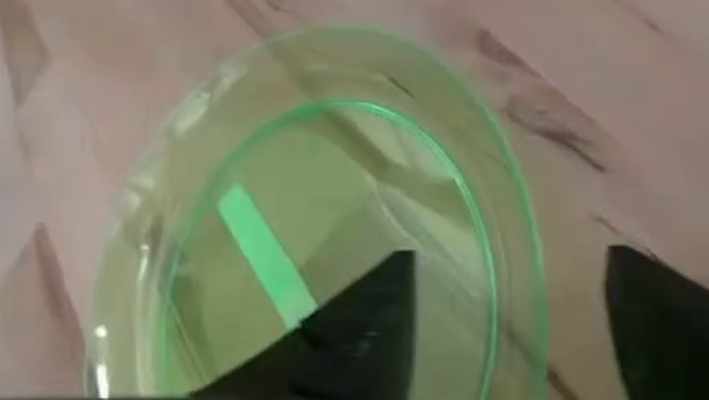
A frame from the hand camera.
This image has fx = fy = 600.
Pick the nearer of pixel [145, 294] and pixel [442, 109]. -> Pixel [442, 109], I think.
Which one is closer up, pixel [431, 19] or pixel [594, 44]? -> Pixel [594, 44] is closer to the camera.
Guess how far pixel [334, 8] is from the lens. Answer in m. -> I'd estimate 0.196 meters.
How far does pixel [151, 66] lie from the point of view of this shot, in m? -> Somewhere near 0.261 meters.
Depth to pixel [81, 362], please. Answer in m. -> About 0.248 meters.
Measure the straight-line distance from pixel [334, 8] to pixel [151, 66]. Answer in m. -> ~0.101 meters
